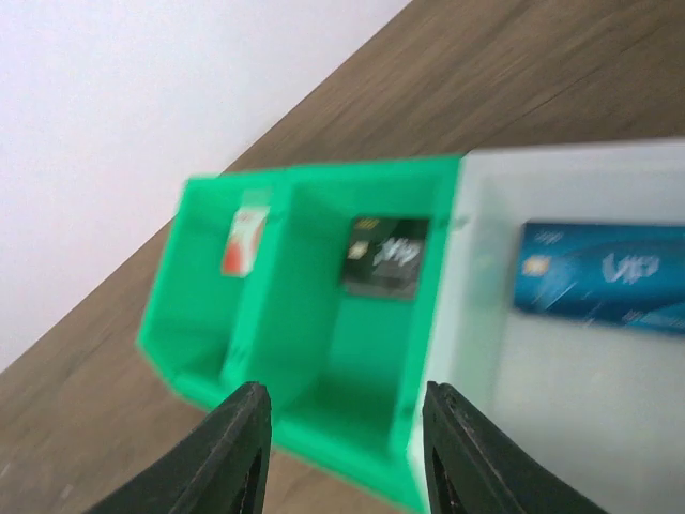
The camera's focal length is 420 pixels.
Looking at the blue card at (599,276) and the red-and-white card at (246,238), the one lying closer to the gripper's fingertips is the blue card.
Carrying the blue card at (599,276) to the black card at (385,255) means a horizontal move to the left in the frame.
